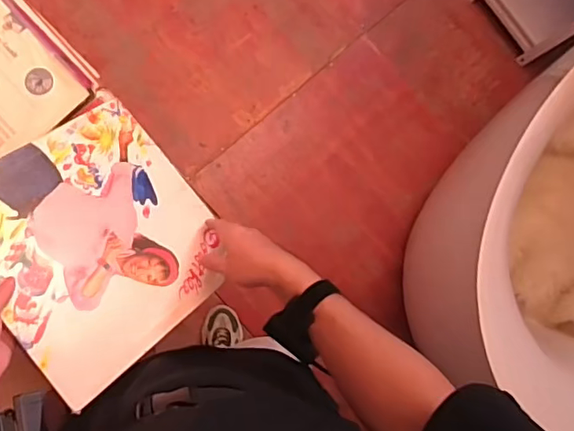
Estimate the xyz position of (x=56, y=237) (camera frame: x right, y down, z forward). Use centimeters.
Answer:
(-29.7, 2.9, 64.2)

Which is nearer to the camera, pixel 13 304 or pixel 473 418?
pixel 473 418

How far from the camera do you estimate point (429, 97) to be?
5.761 feet

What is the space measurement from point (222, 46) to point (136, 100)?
12.76 inches

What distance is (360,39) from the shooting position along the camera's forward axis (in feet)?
5.651

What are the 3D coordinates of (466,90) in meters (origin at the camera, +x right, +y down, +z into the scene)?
(0.560, -0.396, 1.764)

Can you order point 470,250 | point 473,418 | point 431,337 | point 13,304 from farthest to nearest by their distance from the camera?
point 431,337
point 470,250
point 13,304
point 473,418

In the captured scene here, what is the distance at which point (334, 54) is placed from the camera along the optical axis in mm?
1709

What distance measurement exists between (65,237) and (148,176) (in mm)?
152

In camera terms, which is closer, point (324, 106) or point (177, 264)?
point (177, 264)

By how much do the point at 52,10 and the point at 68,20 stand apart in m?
0.055

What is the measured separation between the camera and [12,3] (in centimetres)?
73.7

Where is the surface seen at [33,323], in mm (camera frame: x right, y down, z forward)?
(-302, 129, 592)

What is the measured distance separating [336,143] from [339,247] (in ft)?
1.083

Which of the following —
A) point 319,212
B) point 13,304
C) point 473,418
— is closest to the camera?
point 473,418

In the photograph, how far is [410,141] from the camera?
1.721 meters

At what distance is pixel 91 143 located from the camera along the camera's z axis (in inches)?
28.06

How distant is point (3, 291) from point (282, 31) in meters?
1.331

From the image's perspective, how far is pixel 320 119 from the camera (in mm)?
1695

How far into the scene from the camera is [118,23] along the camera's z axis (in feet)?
5.186

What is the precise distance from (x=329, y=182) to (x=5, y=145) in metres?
1.111

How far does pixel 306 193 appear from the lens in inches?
65.40

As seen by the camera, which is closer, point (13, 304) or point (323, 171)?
point (13, 304)
